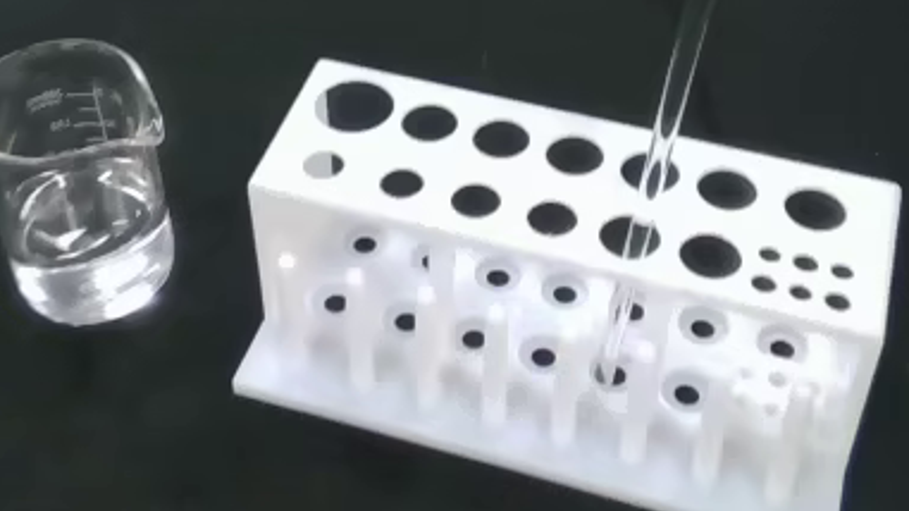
would the white test tube rack be more than 70 mm across
yes
